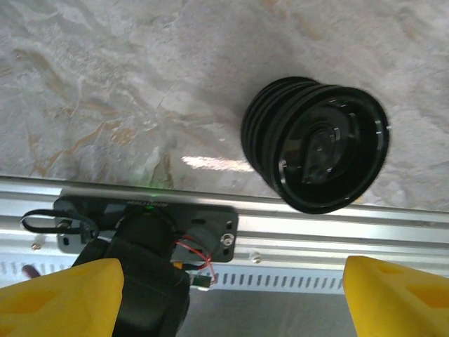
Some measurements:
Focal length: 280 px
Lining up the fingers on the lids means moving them 6.0 cm to the right and 0.3 cm up.
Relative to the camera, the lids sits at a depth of 19.7 cm.
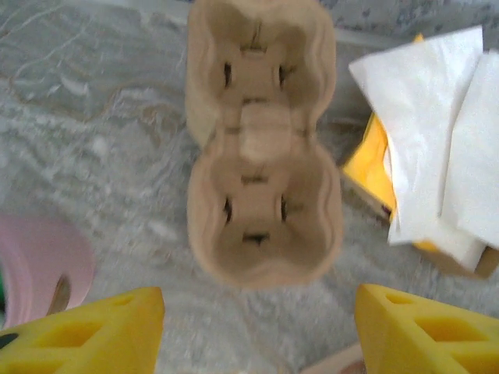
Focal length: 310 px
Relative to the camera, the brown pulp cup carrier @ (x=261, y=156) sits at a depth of 21.4 cm.
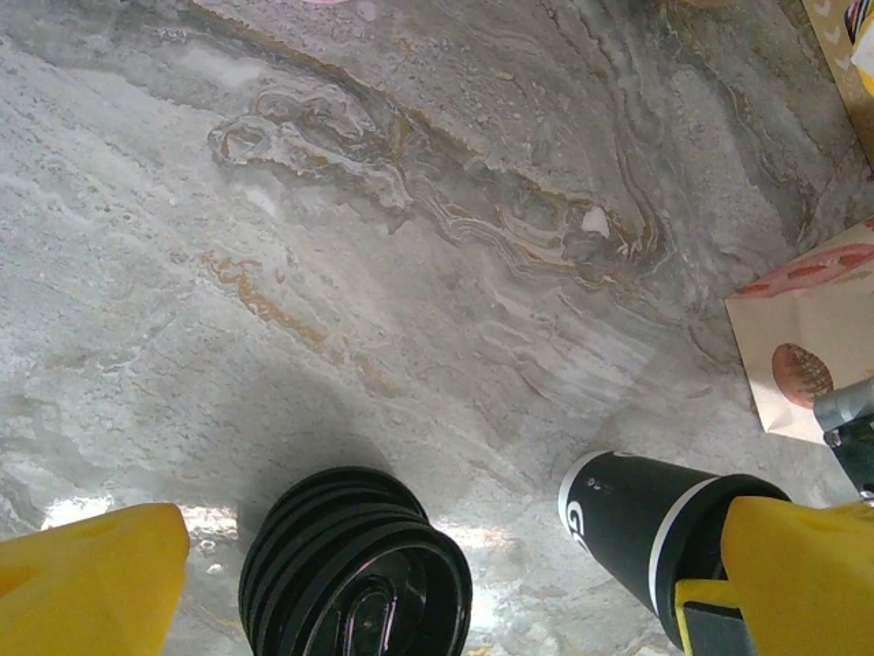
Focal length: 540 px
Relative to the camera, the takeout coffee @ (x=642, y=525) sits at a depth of 26.4 cm.
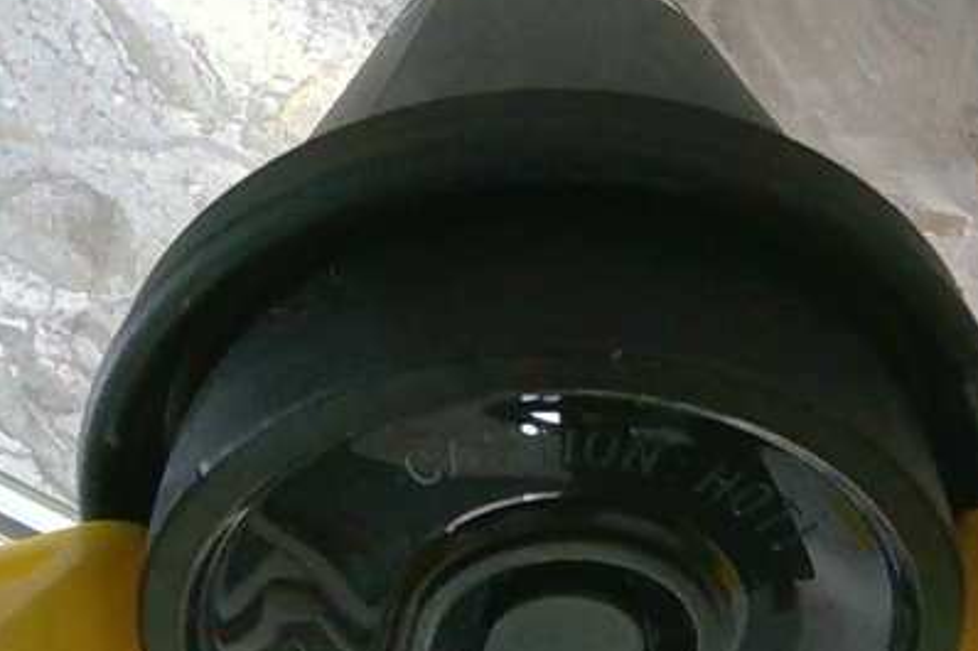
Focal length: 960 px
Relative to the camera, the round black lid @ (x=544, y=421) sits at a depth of 7.1 cm.
